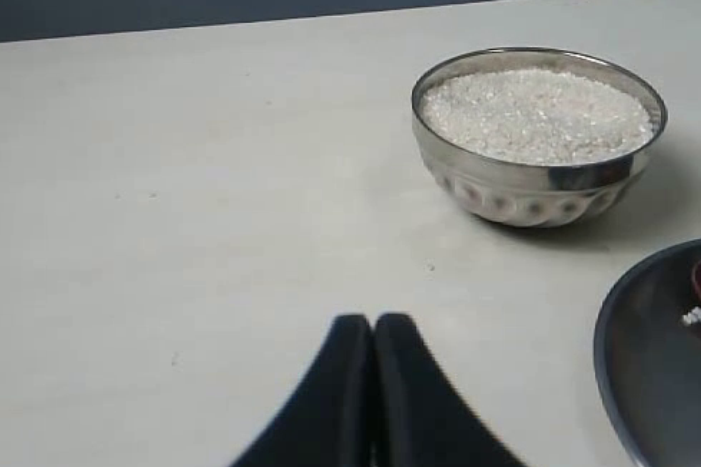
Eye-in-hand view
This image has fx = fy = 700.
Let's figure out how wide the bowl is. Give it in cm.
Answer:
Approximately 12.7 cm
